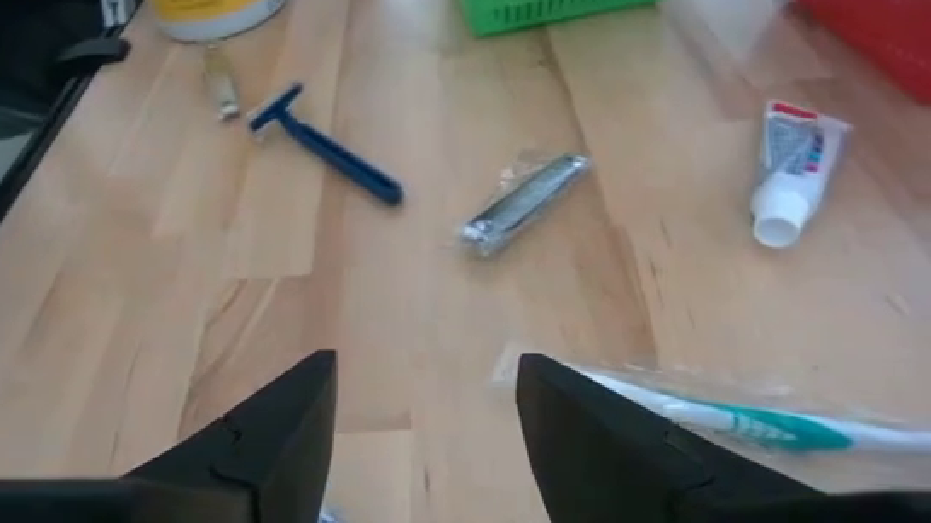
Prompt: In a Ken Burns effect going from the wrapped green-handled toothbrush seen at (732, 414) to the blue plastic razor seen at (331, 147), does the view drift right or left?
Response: left

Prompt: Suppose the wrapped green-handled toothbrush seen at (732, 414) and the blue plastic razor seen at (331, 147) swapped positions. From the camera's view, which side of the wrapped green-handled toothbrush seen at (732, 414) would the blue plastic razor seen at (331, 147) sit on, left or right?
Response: right

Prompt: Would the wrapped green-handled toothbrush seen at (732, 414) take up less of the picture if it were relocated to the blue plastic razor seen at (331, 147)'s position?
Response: yes

